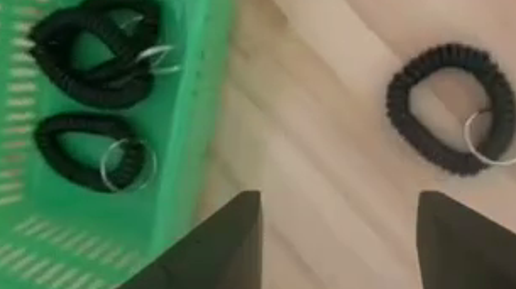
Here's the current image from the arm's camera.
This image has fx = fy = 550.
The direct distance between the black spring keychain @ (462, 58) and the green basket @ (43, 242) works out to 20.2cm.
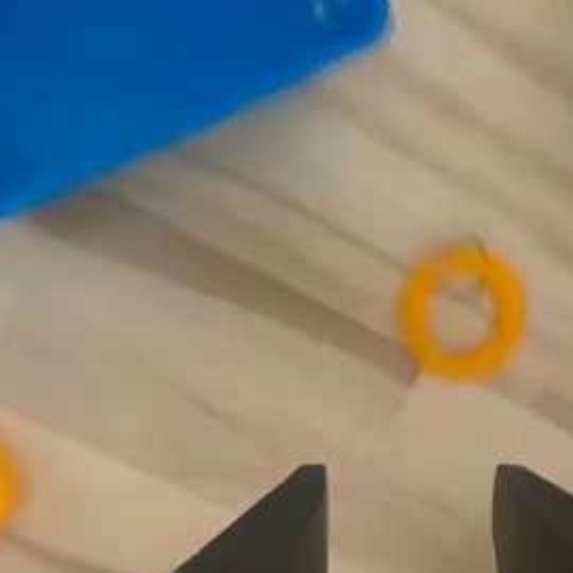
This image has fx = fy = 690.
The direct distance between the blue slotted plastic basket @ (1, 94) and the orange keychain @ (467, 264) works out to 18.1cm.
